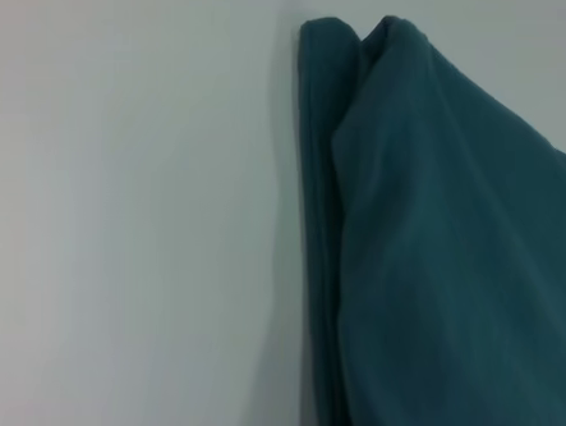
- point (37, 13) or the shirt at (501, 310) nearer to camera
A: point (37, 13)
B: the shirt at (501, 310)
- A
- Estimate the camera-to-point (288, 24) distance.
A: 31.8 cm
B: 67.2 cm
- A
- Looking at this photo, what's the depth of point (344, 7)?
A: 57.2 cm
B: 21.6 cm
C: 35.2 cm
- C
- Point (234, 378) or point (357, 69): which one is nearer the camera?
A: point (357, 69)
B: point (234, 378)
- B
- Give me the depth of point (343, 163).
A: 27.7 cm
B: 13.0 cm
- A
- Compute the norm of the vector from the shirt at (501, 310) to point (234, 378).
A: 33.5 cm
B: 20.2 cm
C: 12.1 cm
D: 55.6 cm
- C
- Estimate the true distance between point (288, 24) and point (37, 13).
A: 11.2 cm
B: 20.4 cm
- A
